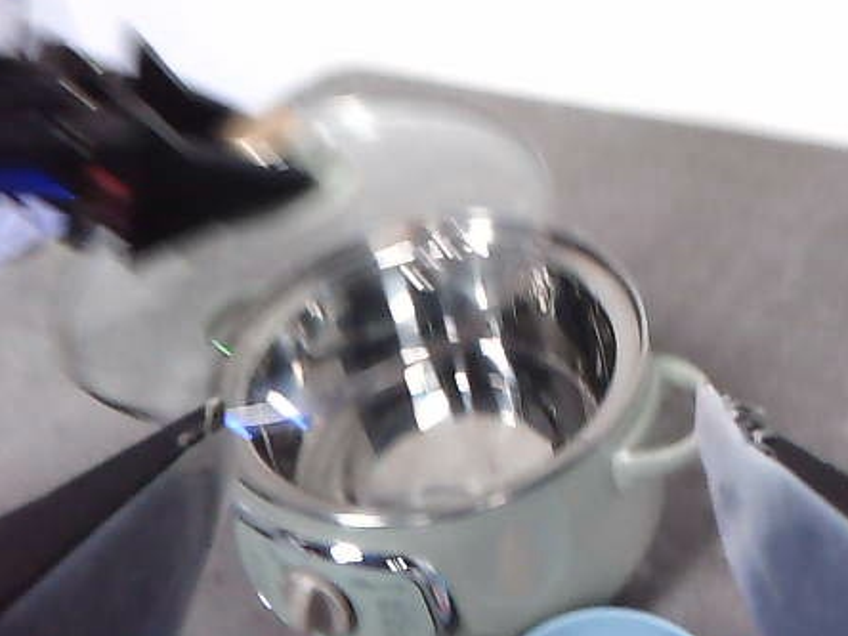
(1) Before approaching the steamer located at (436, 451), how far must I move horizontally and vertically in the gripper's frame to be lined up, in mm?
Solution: 21mm left, 239mm down
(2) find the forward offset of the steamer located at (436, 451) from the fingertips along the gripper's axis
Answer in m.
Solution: 0.347m
